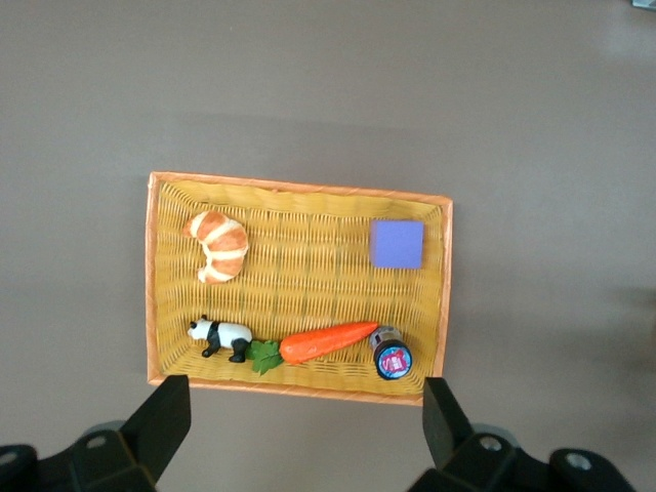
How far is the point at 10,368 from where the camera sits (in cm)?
59.0

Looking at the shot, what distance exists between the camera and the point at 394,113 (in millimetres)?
568

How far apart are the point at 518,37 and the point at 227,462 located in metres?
0.765

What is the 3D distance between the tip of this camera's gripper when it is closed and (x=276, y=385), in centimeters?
39.7

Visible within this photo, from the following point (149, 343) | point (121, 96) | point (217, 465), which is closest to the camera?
point (149, 343)

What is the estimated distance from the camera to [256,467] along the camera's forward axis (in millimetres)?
610

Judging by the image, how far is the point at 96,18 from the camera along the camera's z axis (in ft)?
1.807

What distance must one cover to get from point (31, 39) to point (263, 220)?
1.343ft

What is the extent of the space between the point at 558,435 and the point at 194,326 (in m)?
0.579

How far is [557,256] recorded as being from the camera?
0.589 m

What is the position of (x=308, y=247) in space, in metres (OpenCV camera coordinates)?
(-0.034, -0.004, 0.577)

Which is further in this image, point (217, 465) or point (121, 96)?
point (217, 465)

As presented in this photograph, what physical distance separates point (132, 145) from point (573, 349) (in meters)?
0.722

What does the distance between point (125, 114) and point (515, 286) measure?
0.621m

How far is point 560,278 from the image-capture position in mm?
592

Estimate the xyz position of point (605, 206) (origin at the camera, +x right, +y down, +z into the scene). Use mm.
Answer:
(406, -65, 584)

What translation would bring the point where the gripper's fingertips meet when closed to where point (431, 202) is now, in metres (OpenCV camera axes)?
(0.140, -0.125, 0.354)

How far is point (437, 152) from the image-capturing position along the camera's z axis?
57.4 cm

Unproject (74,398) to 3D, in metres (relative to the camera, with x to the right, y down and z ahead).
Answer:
(-0.389, 0.224, 0.596)

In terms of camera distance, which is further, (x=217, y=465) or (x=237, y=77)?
(x=217, y=465)

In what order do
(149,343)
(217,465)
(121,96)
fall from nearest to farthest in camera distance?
(149,343) → (121,96) → (217,465)

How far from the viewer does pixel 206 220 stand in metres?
0.528

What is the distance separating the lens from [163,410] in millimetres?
127

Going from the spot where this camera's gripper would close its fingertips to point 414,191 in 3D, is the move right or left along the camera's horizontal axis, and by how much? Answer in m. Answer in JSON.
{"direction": "right", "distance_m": 0.131}

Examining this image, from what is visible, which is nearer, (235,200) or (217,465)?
(235,200)

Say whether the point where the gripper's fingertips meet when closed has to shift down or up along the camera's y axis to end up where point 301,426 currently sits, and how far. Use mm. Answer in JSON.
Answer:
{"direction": "down", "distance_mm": 208}

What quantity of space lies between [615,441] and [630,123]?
486 millimetres
